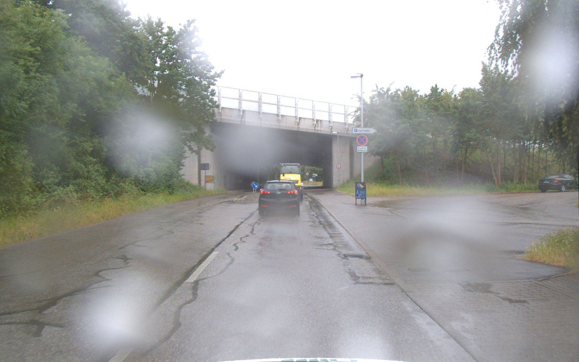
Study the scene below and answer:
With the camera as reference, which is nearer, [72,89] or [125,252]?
[125,252]

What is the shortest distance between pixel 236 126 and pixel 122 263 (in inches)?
1914

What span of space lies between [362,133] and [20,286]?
2264 centimetres

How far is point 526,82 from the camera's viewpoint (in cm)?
992

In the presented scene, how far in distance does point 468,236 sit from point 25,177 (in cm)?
1368

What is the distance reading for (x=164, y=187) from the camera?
109 feet

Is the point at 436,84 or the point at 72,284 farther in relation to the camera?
the point at 436,84

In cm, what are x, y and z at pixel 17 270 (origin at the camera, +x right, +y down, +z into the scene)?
(-449, 143, 790)

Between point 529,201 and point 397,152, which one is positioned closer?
point 529,201

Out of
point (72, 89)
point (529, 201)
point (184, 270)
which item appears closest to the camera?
point (184, 270)

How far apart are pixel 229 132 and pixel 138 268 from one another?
5232cm

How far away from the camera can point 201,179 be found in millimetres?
53066

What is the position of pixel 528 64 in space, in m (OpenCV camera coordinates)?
(4.65, -2.15, 9.69)

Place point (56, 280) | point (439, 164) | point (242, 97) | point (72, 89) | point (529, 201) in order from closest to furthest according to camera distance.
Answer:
point (56, 280) → point (72, 89) → point (529, 201) → point (242, 97) → point (439, 164)

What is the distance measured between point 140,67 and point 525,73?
30.7 metres

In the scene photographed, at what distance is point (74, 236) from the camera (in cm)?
1268

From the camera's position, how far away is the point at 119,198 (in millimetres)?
19912

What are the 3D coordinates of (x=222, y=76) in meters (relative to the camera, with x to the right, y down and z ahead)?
(-6.48, -8.73, 43.75)

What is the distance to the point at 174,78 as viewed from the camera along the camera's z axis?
3810 centimetres

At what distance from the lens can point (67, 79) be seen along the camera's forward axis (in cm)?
1857

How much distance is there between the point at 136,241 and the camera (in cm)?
1169

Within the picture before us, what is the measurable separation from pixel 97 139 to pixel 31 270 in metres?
14.3

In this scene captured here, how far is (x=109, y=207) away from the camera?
61.8 ft
